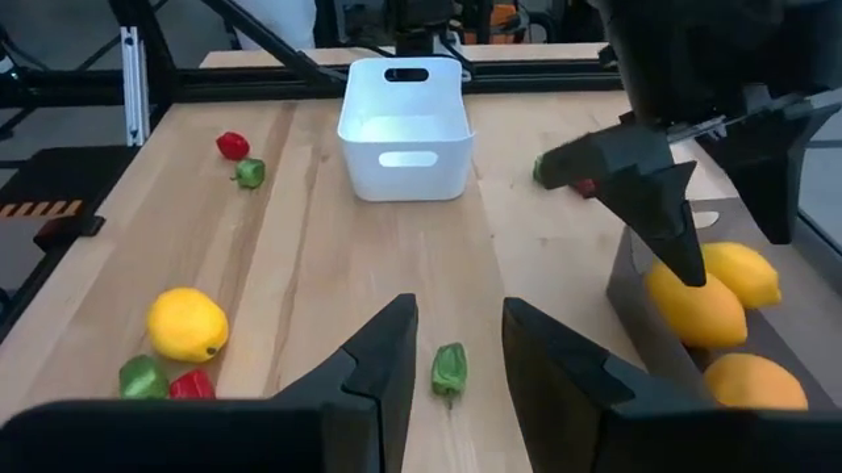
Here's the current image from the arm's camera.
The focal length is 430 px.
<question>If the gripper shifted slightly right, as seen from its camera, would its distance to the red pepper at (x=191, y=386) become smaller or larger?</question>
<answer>larger</answer>
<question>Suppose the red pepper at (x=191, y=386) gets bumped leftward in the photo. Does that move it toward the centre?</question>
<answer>no</answer>
